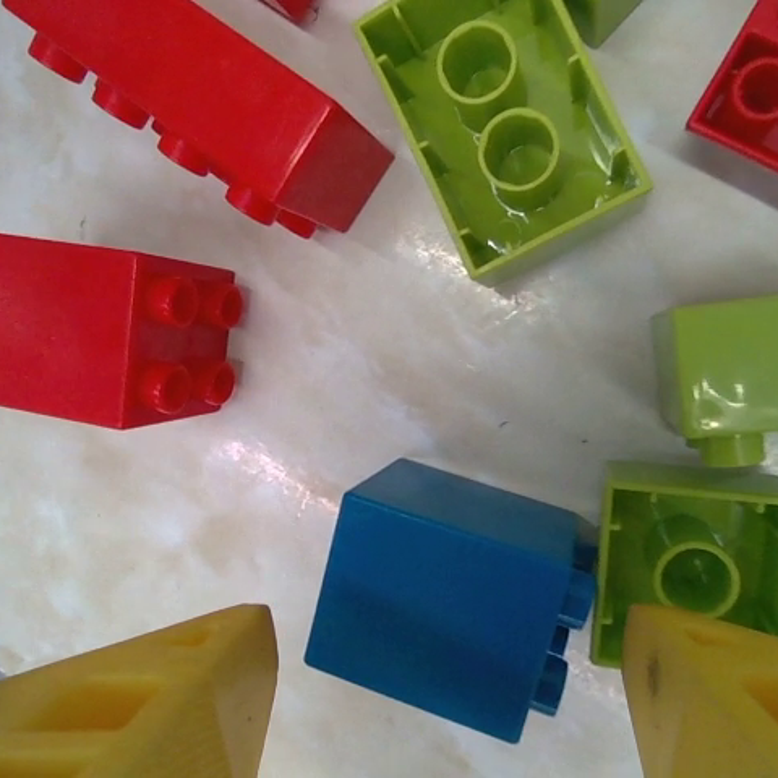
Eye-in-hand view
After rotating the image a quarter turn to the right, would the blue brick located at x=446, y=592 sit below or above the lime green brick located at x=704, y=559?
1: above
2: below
1
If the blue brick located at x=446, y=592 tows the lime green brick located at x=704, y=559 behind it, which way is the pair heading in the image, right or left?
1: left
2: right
1
